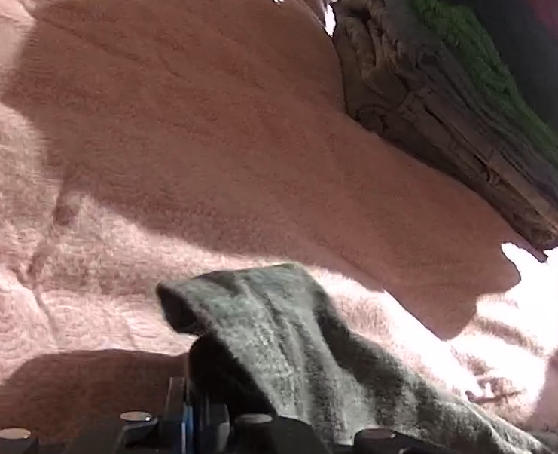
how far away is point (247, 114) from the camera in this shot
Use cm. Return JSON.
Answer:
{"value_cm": 33}
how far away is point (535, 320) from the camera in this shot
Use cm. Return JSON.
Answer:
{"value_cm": 41}
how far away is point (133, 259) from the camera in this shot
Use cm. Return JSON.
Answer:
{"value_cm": 20}
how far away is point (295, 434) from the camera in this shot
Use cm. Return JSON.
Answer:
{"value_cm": 10}
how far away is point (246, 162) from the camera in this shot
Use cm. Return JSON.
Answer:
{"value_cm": 30}
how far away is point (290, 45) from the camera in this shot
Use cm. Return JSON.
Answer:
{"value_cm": 47}
